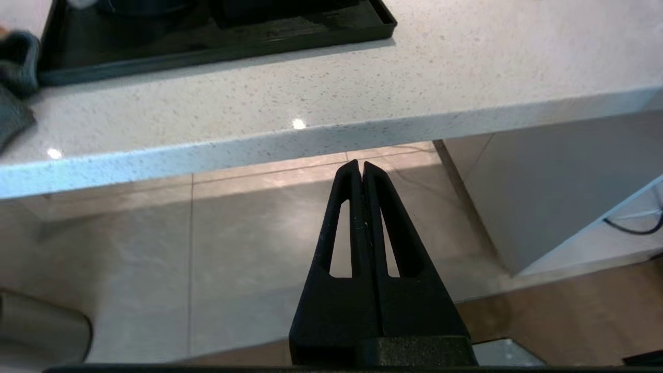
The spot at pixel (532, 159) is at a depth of 0.898 m.
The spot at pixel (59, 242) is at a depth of 1.180 m.
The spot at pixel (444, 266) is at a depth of 1.177 m.
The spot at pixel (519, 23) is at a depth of 0.415 m.
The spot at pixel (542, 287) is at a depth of 1.145 m.
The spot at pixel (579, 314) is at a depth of 1.101 m.
